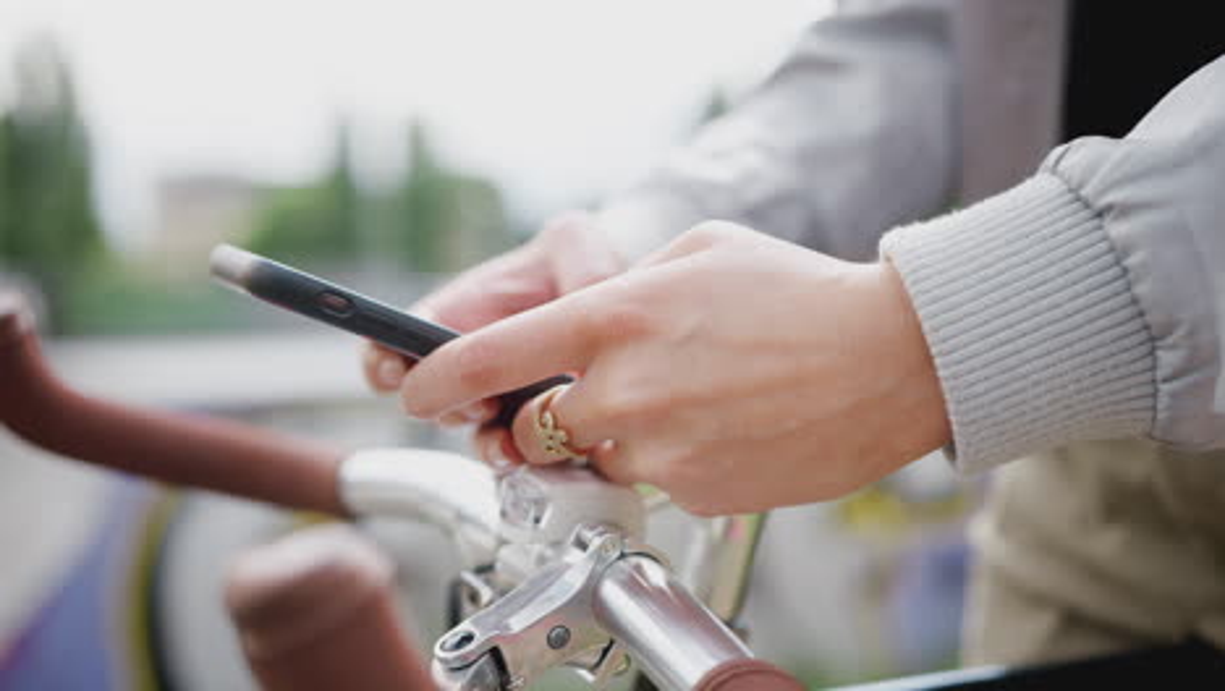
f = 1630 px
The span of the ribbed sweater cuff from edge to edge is 77 mm.
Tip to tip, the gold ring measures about 19 mm.
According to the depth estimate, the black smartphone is 508 mm from the camera.
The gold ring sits 520 mm from the camera.
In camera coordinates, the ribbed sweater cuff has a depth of 487 mm.
